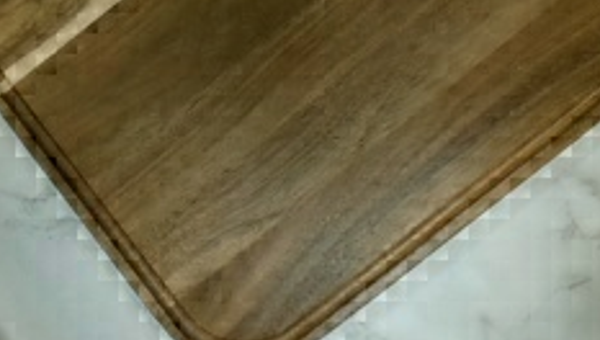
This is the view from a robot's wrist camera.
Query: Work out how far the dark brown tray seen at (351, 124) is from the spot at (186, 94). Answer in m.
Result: The distance is about 0.096 metres.
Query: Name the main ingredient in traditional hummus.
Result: Chickpeas
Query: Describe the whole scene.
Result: A large brown wooden board with visible grain and a groove along its edges fills most of the view. It lies at an angle on a pale, marble-like surface with faint grey veins. A light-coloured strip shows at the upper left, and the picture is somewhat blurry.
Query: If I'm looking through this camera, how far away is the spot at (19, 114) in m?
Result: It's roughly 0.462 metres from the lens.
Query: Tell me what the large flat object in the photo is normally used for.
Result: It looks like a cutting board, which is normally used for chopping and slicing food.
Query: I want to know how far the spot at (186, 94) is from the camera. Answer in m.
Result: The camera is 0.453 metres from the spot at (186, 94).
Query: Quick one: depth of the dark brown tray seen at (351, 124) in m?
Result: Roughly 0.447 metres.
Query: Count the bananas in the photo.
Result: There are no bananas in the photo.
